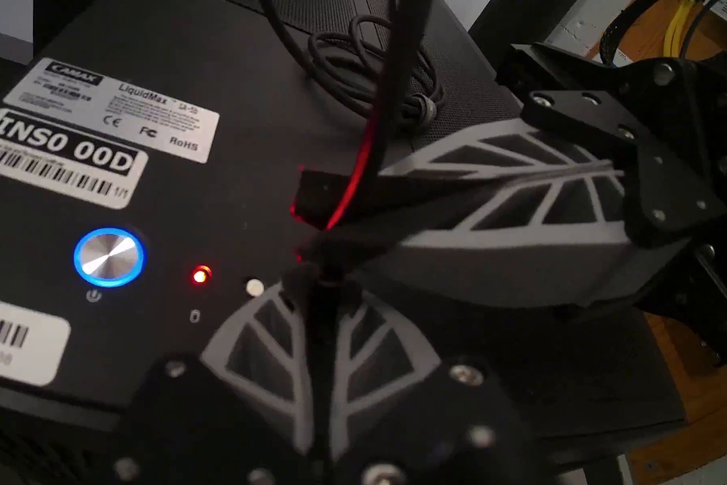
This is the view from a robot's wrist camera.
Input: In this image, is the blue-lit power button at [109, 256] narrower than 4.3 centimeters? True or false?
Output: True.
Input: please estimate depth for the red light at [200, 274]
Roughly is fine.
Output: I'd estimate 11 centimeters.
